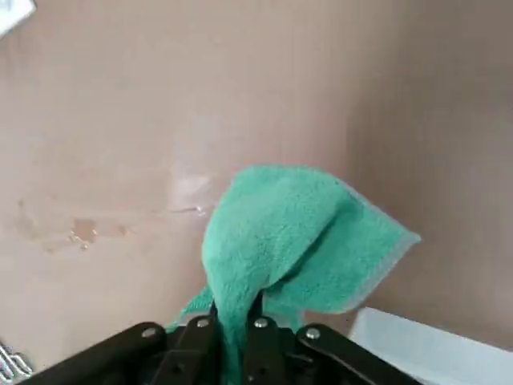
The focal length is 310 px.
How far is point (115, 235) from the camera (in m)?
0.416
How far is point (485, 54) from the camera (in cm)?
27.3
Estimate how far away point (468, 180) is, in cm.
30.5
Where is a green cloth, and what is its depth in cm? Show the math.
Position in the image: (291, 234)
Opposite edges: (215, 210), (323, 311)
Apparent size = √((323 − 215)² + (311 − 210)²) = 148 px
Physical size ≈ 7.7 cm
Distance = focal length × physical size / apparent size = 310 × 7.7 / 148 = 16.1 cm
